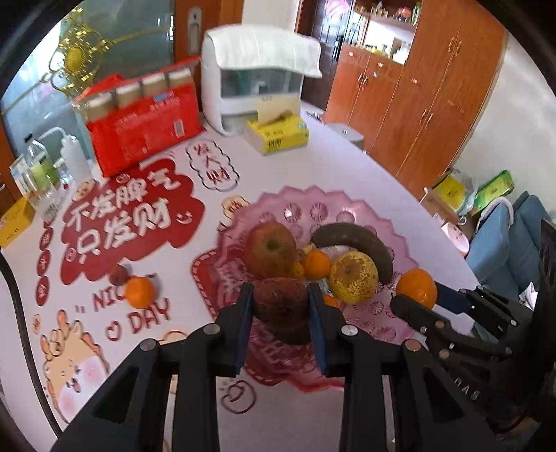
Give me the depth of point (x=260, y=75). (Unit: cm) 40.9
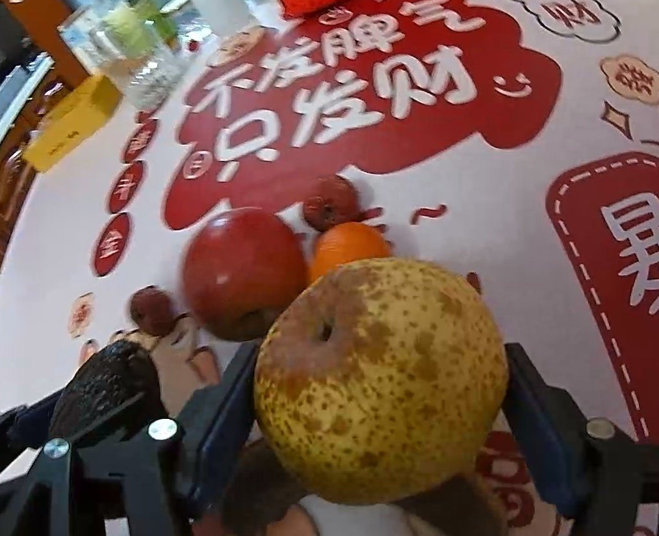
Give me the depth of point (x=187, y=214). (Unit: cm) 28.7
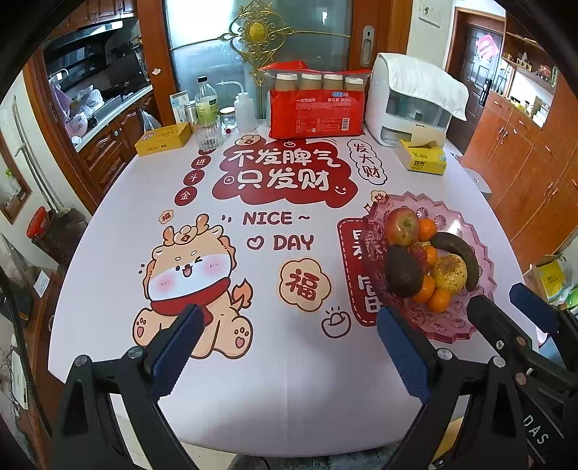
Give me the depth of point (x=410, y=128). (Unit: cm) 49.7
